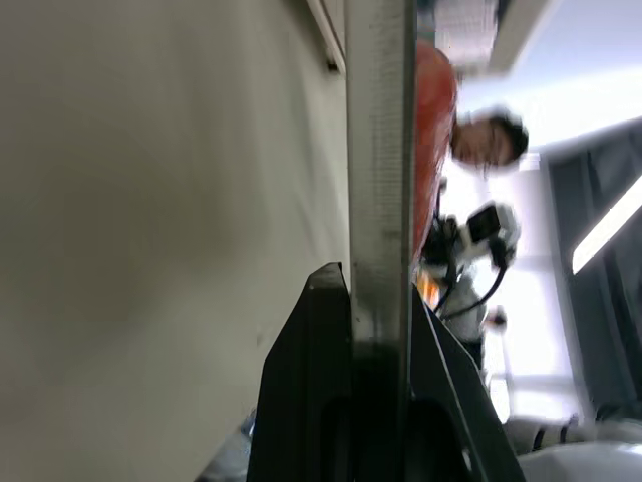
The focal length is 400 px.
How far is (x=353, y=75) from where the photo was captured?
53 mm

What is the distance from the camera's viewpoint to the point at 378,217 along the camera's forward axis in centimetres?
5.5

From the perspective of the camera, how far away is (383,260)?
56 millimetres

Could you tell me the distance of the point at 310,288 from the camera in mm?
77

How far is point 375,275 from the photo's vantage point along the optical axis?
5.7 cm

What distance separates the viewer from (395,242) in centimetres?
5.5

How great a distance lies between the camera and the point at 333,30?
0.869 ft
